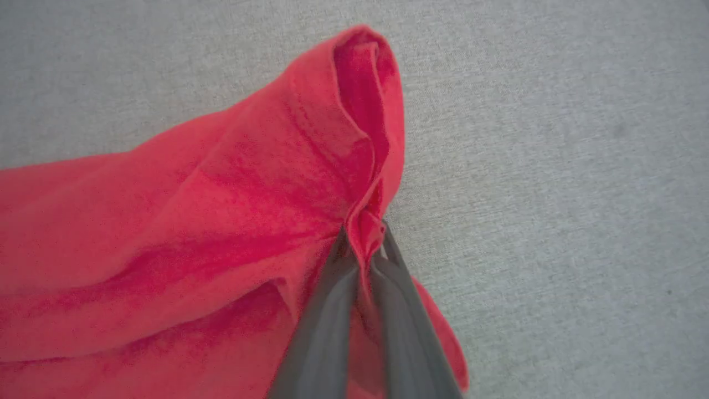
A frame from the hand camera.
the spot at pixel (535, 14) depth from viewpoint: 6.2 inches.
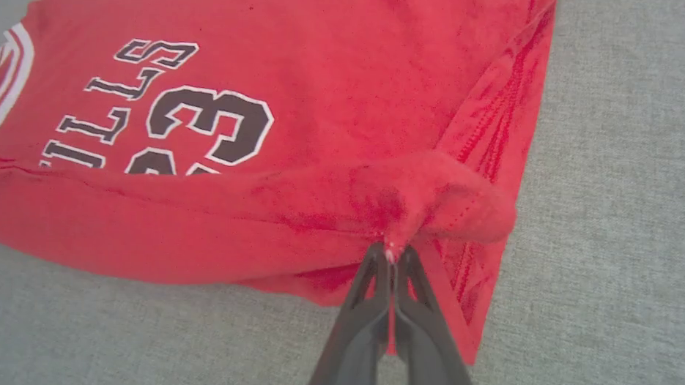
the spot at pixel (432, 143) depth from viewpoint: 6.9 inches.
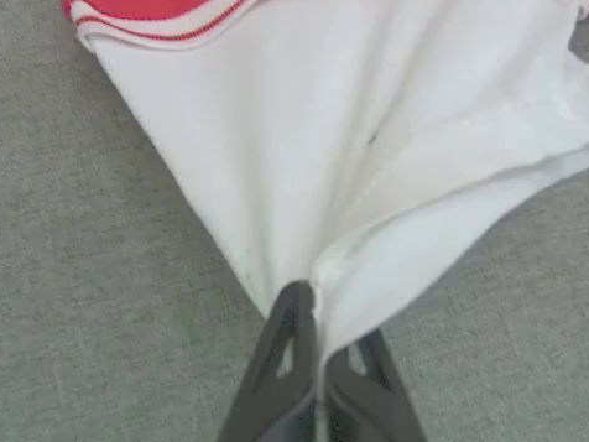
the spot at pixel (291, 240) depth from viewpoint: 5.4 inches.
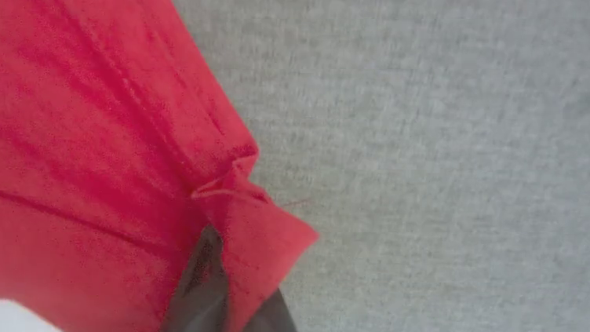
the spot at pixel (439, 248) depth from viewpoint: 5.4 inches.
